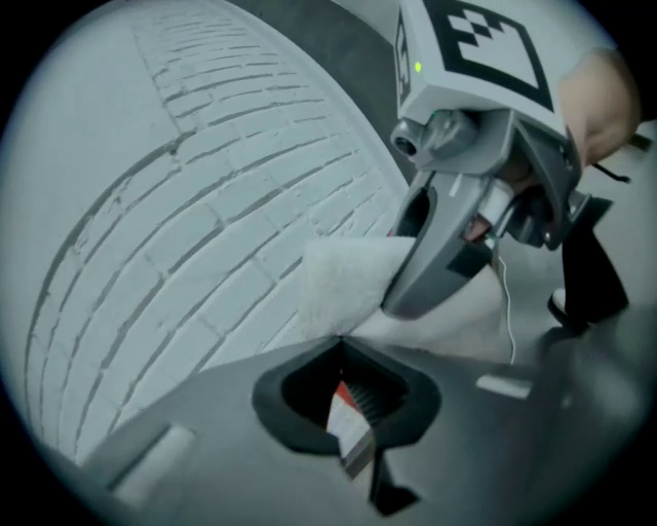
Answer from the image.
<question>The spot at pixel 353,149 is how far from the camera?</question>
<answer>The spot at pixel 353,149 sits about 37.8 centimeters away.</answer>
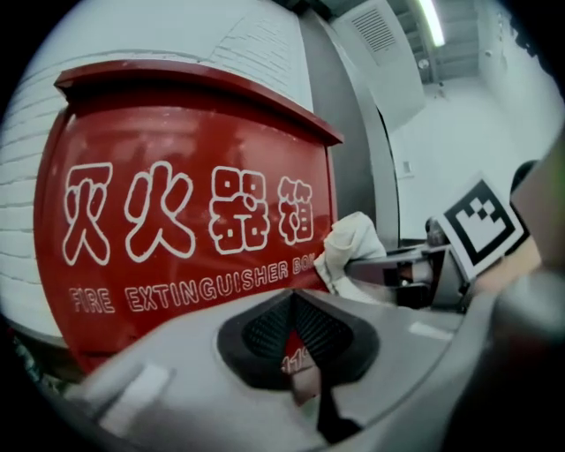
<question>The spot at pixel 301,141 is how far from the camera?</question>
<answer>The spot at pixel 301,141 sits about 14.7 centimeters away.</answer>
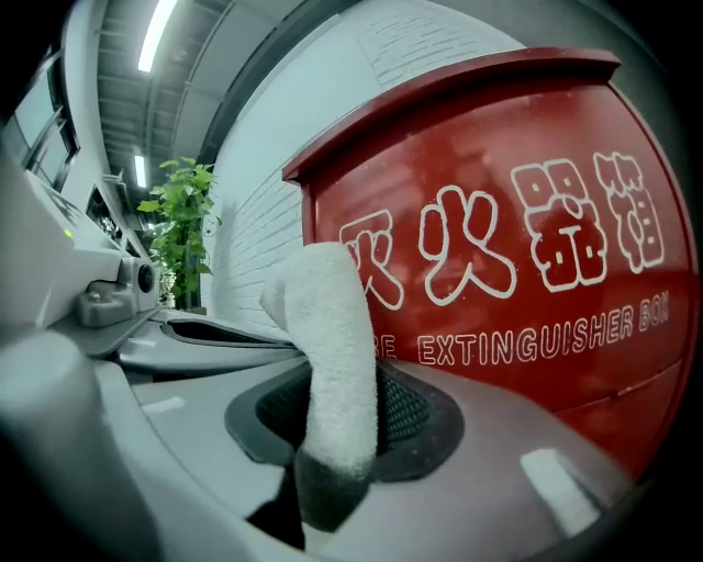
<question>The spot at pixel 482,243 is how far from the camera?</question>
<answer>The spot at pixel 482,243 sits about 7.0 centimeters away.</answer>
